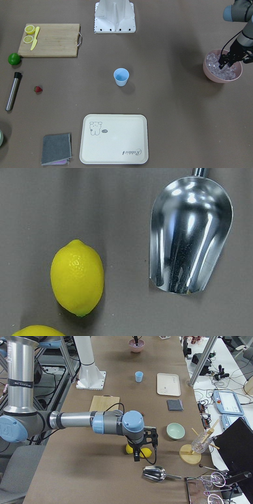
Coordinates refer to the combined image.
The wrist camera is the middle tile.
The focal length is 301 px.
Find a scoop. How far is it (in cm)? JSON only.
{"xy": [189, 241], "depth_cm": 37.3}
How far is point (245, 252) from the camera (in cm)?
39.6
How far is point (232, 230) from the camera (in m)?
0.399
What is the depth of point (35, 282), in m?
0.409
